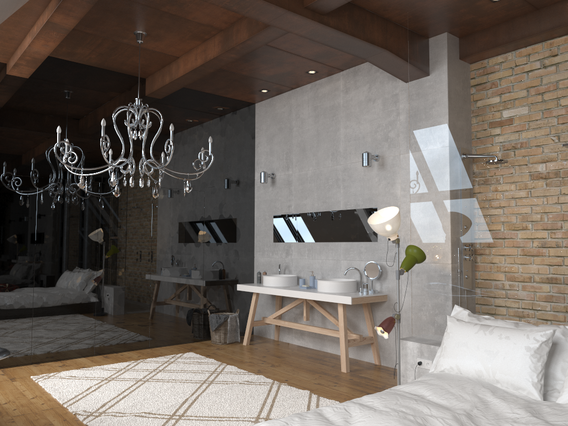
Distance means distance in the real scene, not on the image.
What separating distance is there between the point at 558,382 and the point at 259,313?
4484 mm

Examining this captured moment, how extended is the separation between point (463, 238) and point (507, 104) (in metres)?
1.07

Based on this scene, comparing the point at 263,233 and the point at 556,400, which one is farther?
the point at 263,233

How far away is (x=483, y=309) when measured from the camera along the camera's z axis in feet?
12.3

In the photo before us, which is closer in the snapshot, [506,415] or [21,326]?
[506,415]

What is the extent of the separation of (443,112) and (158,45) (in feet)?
9.84

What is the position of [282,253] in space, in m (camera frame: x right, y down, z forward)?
(-0.03, 0.55, 6.63)

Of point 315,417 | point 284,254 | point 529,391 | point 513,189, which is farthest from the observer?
point 284,254

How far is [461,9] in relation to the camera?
4001 mm

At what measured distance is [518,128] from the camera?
3597 millimetres

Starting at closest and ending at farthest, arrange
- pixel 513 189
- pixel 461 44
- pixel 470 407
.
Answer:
pixel 470 407 → pixel 513 189 → pixel 461 44

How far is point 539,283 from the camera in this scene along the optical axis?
343cm

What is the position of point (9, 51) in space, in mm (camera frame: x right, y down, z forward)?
(-2717, -1602, 4873)

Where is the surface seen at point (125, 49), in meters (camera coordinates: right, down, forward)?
(-1.70, -1.75, 5.28)

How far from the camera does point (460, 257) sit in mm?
3910

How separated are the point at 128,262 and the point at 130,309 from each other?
0.56 metres

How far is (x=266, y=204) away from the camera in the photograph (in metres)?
6.95

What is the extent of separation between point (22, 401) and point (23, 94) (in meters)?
3.16

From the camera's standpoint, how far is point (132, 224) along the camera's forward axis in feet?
19.6

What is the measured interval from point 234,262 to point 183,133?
1.90m

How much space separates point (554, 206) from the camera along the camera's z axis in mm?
3378

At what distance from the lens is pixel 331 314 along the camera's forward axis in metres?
5.52

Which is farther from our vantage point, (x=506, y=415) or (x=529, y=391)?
(x=529, y=391)
